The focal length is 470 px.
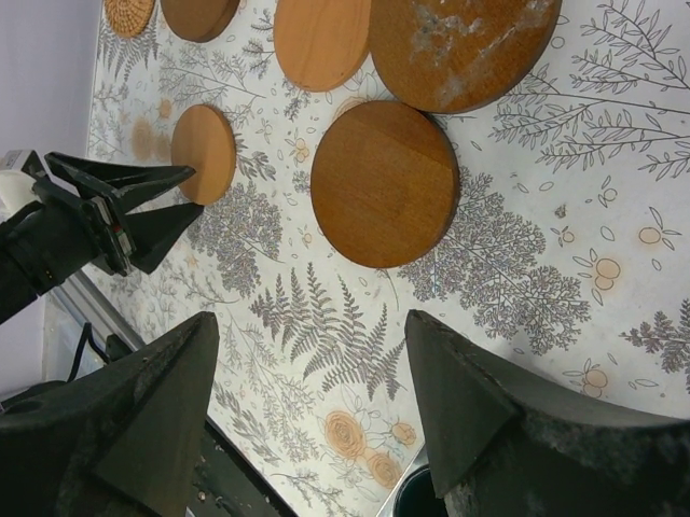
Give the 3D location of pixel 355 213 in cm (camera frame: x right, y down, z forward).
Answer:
(0.6, -3.1, 32.2)

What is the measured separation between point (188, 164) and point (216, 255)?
0.296ft

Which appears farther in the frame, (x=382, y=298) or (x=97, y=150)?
(x=97, y=150)

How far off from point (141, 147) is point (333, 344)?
308 mm

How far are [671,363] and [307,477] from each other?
0.956ft

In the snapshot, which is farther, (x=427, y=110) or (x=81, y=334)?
(x=81, y=334)

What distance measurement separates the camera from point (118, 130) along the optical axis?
0.515 meters

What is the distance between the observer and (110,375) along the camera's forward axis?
0.289ft

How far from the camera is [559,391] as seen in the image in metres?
0.085

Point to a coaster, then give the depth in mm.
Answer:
[383,183], 305 mm

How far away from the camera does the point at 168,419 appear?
97 mm

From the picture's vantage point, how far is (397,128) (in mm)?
293

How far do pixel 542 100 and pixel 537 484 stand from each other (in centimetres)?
23.5

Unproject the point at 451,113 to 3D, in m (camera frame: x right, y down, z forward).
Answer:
(0.061, -0.084, 0.276)

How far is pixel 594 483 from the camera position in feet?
0.179

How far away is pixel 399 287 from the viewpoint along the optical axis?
322 mm

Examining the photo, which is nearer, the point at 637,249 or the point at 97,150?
the point at 637,249

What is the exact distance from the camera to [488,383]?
8.6 cm
